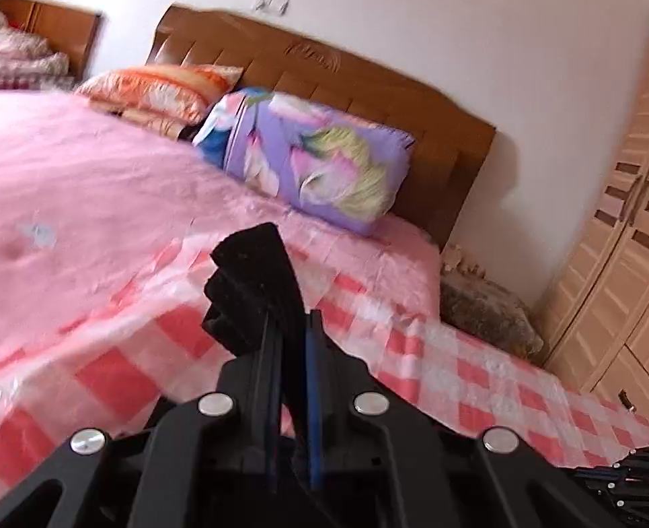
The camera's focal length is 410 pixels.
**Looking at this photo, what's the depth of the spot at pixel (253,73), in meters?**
Looking through the camera, the spot at pixel (253,73) is about 1.774 m away.

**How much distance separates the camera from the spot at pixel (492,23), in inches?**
The z-distance from the camera to the spot at pixel (492,23) is 61.7 in.

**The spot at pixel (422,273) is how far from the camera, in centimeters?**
From the lens, the spot at pixel (422,273) is about 127.0 cm away.

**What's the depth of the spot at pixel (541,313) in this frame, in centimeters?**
In this image, the depth of the spot at pixel (541,313) is roughly 183.0 cm.

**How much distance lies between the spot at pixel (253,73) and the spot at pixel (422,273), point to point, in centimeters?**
distance from the spot at pixel (253,73) to the spot at pixel (422,273) is roughly 121.8 cm

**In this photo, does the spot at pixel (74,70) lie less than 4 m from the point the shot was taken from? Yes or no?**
yes

